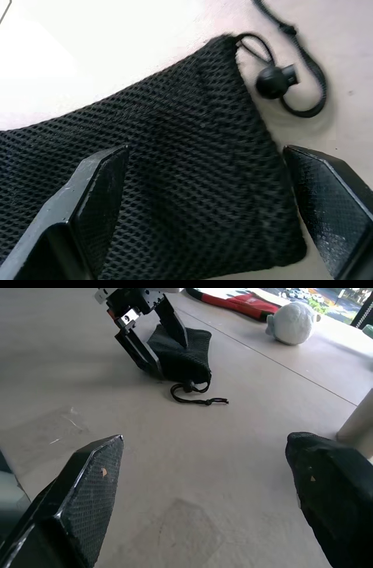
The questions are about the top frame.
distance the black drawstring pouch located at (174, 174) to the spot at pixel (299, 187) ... 5 centimeters.
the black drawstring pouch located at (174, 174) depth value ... 10 centimeters.
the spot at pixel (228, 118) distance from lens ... 10 centimeters.
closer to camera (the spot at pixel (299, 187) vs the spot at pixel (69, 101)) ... The spot at pixel (299, 187).
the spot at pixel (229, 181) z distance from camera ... 9 centimeters.
